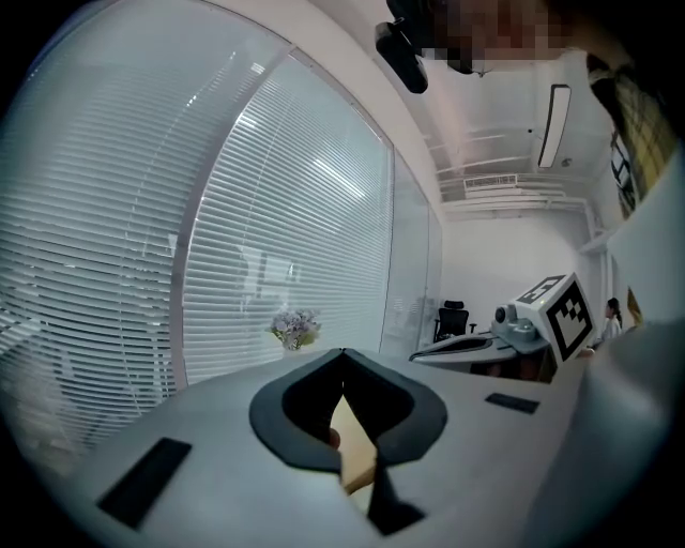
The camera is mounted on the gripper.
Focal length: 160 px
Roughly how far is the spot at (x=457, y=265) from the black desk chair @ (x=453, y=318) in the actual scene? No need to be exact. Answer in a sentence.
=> As the crow flies, the spot at (x=457, y=265) to the black desk chair @ (x=453, y=318) is 0.9m.
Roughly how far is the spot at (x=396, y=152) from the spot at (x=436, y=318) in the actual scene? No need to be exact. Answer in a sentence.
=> As the crow flies, the spot at (x=396, y=152) to the spot at (x=436, y=318) is 2.5m.
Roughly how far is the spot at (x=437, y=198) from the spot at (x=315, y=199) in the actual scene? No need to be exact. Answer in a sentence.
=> As the crow flies, the spot at (x=437, y=198) to the spot at (x=315, y=199) is 2.5m.
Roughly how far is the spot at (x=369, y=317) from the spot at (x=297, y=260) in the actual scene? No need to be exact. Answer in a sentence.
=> As the crow flies, the spot at (x=369, y=317) to the spot at (x=297, y=260) is 0.6m.
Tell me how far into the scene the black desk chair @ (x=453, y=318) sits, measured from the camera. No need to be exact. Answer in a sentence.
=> From the lens, the black desk chair @ (x=453, y=318) is about 2.3m away.
